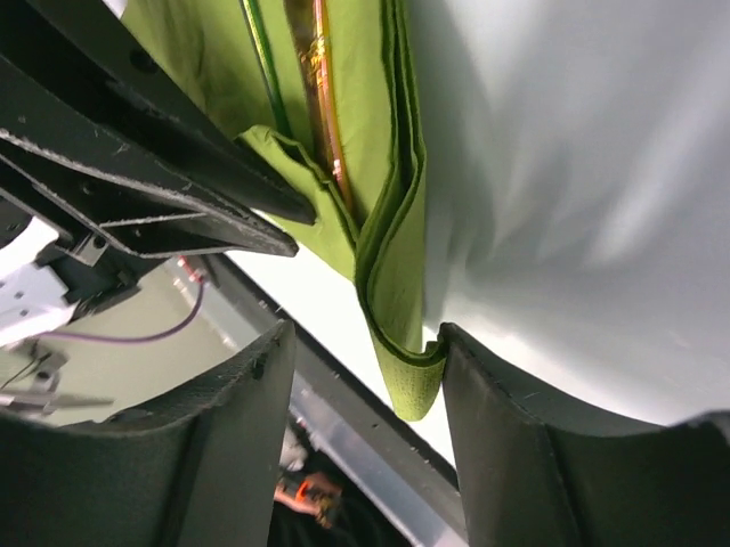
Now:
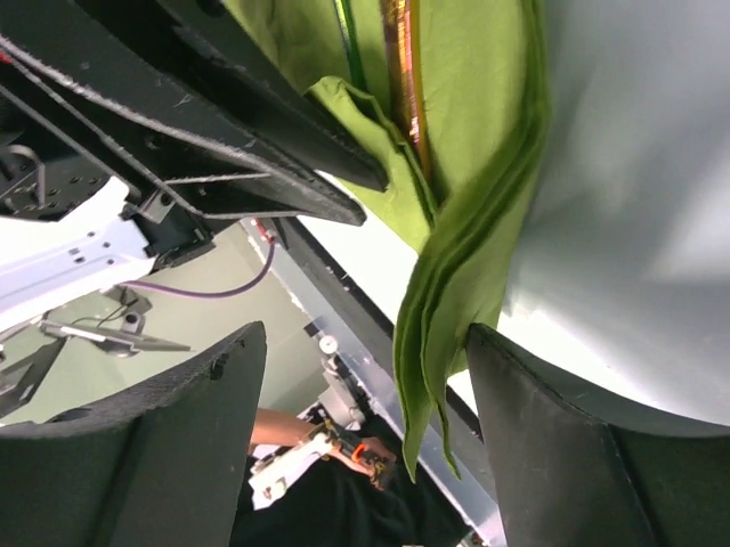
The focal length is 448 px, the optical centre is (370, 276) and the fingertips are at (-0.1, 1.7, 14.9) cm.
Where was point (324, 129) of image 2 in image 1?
[255, 171]
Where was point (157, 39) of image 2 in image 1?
[93, 92]
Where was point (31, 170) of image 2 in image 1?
out of view
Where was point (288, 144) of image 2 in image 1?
[221, 185]
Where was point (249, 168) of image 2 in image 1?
[185, 208]
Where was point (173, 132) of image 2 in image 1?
[112, 178]
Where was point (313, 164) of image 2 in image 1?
[247, 203]
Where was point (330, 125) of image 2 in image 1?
[260, 168]
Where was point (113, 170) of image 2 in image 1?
[44, 216]
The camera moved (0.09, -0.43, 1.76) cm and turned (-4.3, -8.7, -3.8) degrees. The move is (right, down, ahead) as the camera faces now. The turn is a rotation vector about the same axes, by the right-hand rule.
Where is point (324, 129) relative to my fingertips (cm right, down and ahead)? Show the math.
In image 1: (255, 171)
Lens distortion: small
Without the rotation = (255, 171) rotated by (4.3, 8.7, 3.8) degrees = (332, 133)
Parallax in x = 332 - 324 = 8 px, too small to triangulate
Estimated depth ~ 15.4 cm
Right of the camera = (x - centre x) * depth / focal length = (324 - 370) * 15.4 / 448 = -1.6 cm
Down from the camera = (y - centre y) * depth / focal length = (129 - 276) * 15.4 / 448 = -5.1 cm
From the fingertips = (right, down, depth) - fingertips = (-1.6, -5.1, 15.4) - (-0.1, 1.7, 14.9) = (-1.5, -6.8, 0.5) cm
Is that point where the fingertips would close? no
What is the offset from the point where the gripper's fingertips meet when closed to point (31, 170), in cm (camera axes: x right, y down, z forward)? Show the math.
In image 1: out of view, so can't triangulate
Estimated depth ~ 23.6 cm
Right of the camera ~ -18.1 cm
Down from the camera ~ -5.7 cm
From the fingertips = (right, down, depth) - fingertips = (-18.1, -5.7, 23.6) - (-0.1, 1.7, 14.9) = (-18.0, -7.4, 8.7) cm
Is that point where the fingertips would close? no
